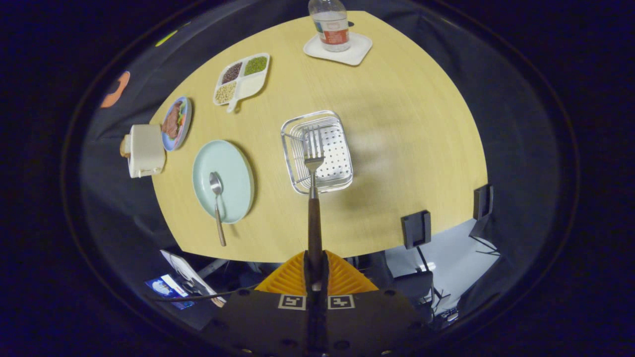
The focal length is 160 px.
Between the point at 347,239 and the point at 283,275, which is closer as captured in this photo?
the point at 283,275

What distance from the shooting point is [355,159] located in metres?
0.27

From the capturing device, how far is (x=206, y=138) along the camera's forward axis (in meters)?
0.32

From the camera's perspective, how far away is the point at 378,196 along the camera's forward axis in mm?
267

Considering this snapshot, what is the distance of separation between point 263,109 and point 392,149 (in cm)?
26.7

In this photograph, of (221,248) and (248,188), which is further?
(221,248)

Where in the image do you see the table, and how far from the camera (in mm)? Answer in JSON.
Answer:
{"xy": [397, 149], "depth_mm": 251}

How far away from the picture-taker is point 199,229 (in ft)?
1.24

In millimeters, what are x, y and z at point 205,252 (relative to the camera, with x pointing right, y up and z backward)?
(-422, -297, -403)

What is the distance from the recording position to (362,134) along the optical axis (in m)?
0.26

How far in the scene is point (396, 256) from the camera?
3.087 feet

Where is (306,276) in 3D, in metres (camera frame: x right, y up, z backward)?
(-0.011, -0.076, -0.092)

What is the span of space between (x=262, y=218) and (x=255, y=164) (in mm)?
132

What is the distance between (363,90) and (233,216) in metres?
0.41

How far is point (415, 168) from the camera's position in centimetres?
24.9

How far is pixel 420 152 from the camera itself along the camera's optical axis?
0.24m

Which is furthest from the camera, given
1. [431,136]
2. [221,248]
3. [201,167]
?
[221,248]

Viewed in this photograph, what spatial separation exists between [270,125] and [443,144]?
34.0cm
